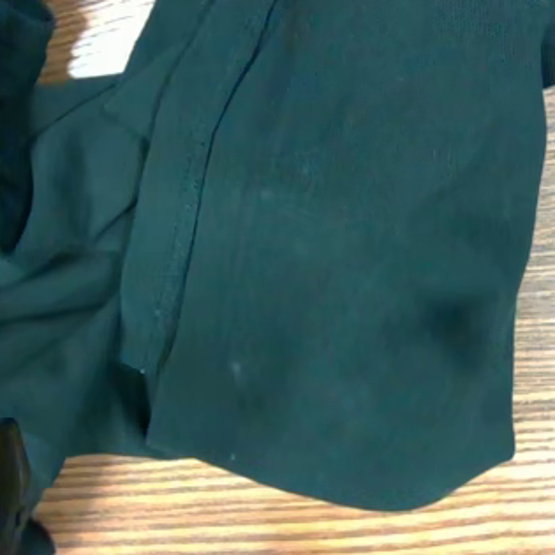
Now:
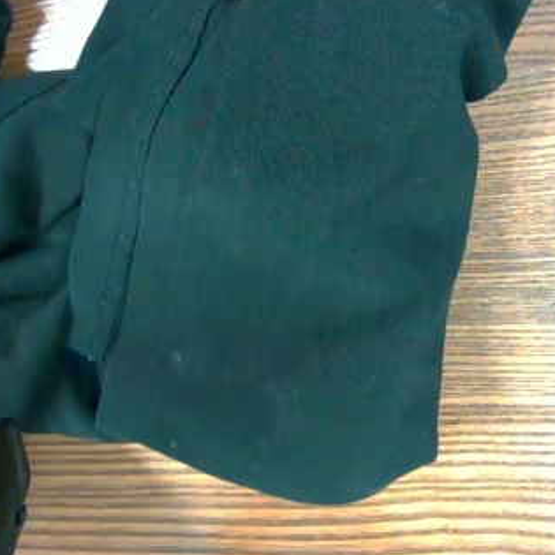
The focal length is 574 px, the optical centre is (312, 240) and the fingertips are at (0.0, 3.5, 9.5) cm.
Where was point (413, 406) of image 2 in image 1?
[486, 403]
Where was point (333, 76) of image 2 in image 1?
[409, 65]
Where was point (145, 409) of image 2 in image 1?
[201, 422]
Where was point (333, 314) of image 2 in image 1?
[404, 313]
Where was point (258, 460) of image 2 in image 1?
[322, 468]
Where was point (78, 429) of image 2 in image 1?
[128, 447]
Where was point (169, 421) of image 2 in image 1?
[228, 432]
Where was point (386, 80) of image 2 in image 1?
[465, 67]
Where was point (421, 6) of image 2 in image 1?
out of view
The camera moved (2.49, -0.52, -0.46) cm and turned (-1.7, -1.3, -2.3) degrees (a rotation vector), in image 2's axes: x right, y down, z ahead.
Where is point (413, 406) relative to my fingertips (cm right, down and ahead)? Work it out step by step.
In image 1: (486, 403)
Lens distortion: small
With the camera's turn undone = (486, 403) rotated by (1.7, 1.3, 2.3) degrees = (492, 393)
Disparity in x = 492 − 413 = 79 px
Pixels from centre = 492 − 312 = 180 px
Depth = (focal length × move right − pixels from centre × move ahead) ÷ disparity = (574 × 2.49 − 180 × (-0.46)) ÷ 79 = (1429.26 − (-82.8)) ÷ 79 = 1512.06 ÷ 79 = 19.1 cm
Right of the camera = (x − centre x) × depth ÷ focal length = (413 − 312) × 19.1 ÷ 574 = 3.4 cm
Down from the camera = (y − centre y) × depth ÷ focal length = (406 − 240) × 19.1 ÷ 574 = 5.5 cm
Offset = (right, down, depth) − fingertips = (3.4, 5.5, 19.1) − (0.0, 3.5, 9.5) = (3.4, 2.0, 9.6) cm
Between the fingers? no
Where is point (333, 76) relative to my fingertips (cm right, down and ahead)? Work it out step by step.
In image 1: (409, 65)
Lens distortion: small
With the camera's turn undone = (409, 65) rotated by (1.7, 1.3, 2.3) degrees = (431, 50)
Disparity in x = 431 − 333 = 98 px
Pixels from centre = 431 − 312 = 119 px
Depth = (focal length × move right − pixels from centre × move ahead) ÷ disparity = (574 × 2.49 − 119 × (-0.46)) ÷ 98 = (1429.26 − (-54.74)) ÷ 98 = 1484 ÷ 98 = 15.1 cm
Right of the camera = (x − centre x) × depth ÷ focal length = (333 − 312) × 15.1 ÷ 574 = 0.6 cm
Down from the camera = (y − centre y) × depth ÷ focal length = (76 − 240) × 15.1 ÷ 574 = -4.3 cm
Offset = (right, down, depth) − fingertips = (0.6, -4.3, 15.1) − (0.0, 3.5, 9.5) = (0.6, -7.8, 5.6) cm
Between the fingers? no
